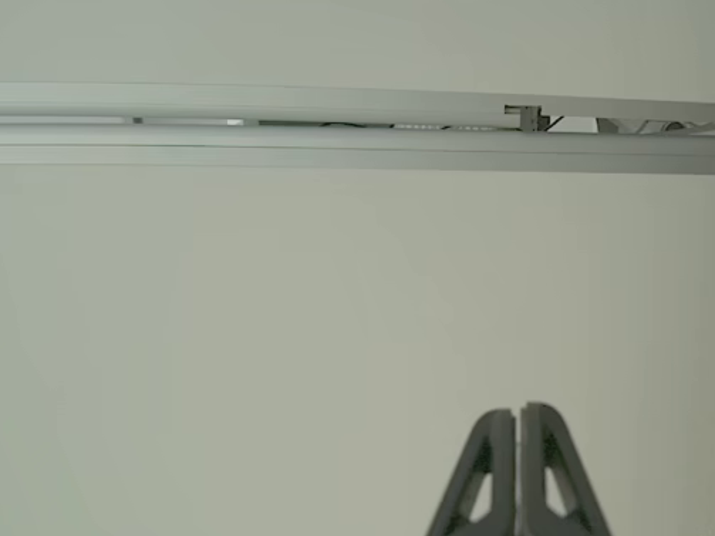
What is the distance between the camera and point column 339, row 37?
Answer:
69.2 centimeters
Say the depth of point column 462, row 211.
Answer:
71.8 centimeters
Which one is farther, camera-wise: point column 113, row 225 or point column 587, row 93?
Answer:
point column 113, row 225
